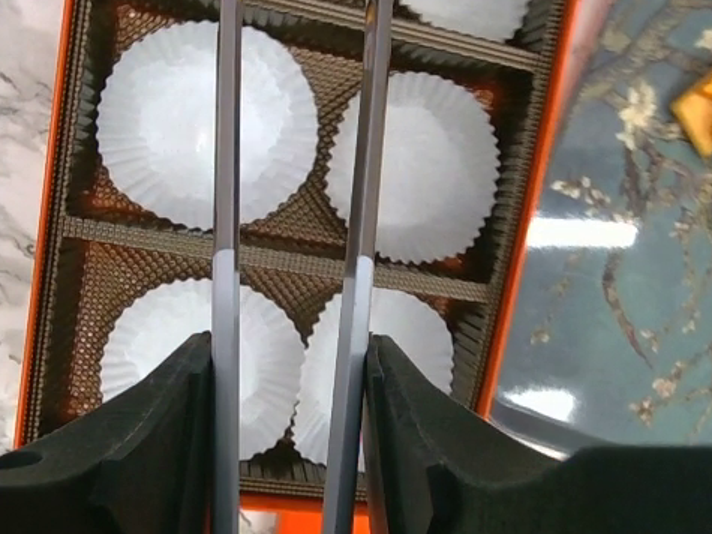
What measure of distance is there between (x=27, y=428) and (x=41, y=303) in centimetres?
5.2

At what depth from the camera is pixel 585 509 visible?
34 millimetres

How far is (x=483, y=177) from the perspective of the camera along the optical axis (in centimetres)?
28.2

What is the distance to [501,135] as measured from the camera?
28.2cm

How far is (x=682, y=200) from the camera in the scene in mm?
331

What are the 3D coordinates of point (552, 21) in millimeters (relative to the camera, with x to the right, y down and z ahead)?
(85, -106, 259)

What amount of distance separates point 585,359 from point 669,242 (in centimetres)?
7.9

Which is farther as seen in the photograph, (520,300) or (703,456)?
(520,300)

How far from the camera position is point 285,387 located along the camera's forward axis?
284 mm

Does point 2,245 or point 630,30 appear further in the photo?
point 630,30

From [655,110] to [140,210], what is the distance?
0.885ft

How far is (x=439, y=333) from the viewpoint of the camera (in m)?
0.299

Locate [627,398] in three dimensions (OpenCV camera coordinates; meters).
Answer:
(0.155, 0.075, 0.344)

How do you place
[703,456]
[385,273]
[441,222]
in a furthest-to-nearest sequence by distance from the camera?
[441,222] → [385,273] → [703,456]

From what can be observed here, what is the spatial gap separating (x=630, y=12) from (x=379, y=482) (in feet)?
0.998

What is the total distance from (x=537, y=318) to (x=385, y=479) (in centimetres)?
25.2

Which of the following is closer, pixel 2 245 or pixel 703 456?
pixel 703 456

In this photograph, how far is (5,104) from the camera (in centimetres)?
25.7

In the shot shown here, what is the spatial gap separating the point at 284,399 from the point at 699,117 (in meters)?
0.257

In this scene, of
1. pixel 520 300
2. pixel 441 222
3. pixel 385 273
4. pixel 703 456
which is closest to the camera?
pixel 703 456

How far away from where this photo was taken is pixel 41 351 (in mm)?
230

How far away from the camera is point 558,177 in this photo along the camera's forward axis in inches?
12.43

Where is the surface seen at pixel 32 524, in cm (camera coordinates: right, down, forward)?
(-2.7, 2.1, 4.7)
